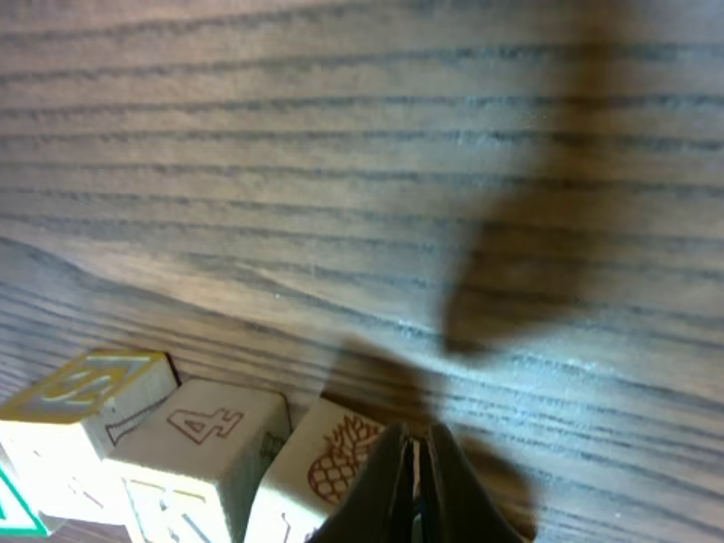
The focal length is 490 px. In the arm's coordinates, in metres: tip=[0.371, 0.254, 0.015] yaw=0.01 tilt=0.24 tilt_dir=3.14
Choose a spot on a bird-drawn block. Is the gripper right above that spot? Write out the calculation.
Bird-drawn block: at (61, 424)
Where the gripper would land: (433, 386)
Gap right in the picture ≈ -0.078 m
Gap up in the picture ≈ -0.005 m
Picture right, in the arm's axes = (cos(yaw), sin(yaw)) = (cos(0.01), sin(0.01)) = (1.000, 0.010)
Picture up, in the arm's axes = (-sin(yaw), cos(yaw)) = (-0.010, 1.000)
Move = gap right × picture right + gap up × picture up = -0.078 × (1.000, 0.010) + (-0.005) × (-0.010, 1.000) = (-0.078, -0.006) m
Goal = tip + move = (0.371, 0.254) + (-0.078, -0.006) = (0.293, 0.248) m
Length of the move = √((-0.078)² + (-0.006)²) = 0.078 m
Lined up (within 0.02 m)? 0.078 ≥ 0.02, so no
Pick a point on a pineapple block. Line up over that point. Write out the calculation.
Pineapple block: at (319, 462)
Where the gripper would land: (433, 386)
Gap right in the picture ≈ -0.021 m
Gap up in the picture ≈ -0.012 m
Picture right, in the arm's axes = (cos(yaw), sin(yaw)) = (cos(0.01), sin(0.01)) = (1.000, 0.010)
Picture up, in the arm's axes = (-sin(yaw), cos(yaw)) = (-0.010, 1.000)
Move = gap right × picture right + gap up × picture up = -0.021 × (1.000, 0.010) + (-0.012) × (-0.010, 1.000) = (-0.021, -0.012) m
Goal = tip + move = (0.371, 0.254) + (-0.021, -0.012) = (0.350, 0.242) m
Length of the move = √((-0.021)² + (-0.012)²) = 0.024 m
Lined up before the move (within 0.02 m)? 0.024 ≥ 0.02, so no
